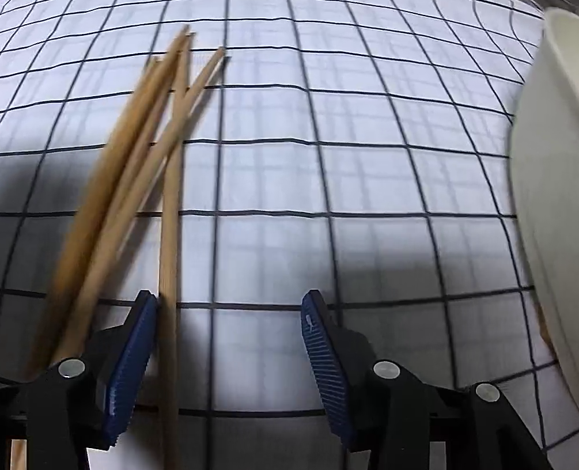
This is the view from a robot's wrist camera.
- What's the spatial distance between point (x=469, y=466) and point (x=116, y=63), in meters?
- approx. 0.249 meters
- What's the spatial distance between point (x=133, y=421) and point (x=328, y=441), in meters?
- approx. 0.068 meters
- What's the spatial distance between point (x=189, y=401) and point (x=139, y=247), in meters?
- approx. 0.064 meters
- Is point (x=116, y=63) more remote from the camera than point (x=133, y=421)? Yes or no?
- yes
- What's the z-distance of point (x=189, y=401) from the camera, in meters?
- approx. 0.110 meters
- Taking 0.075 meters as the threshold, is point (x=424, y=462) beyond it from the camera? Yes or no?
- no
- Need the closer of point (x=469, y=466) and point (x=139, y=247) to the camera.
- point (x=469, y=466)
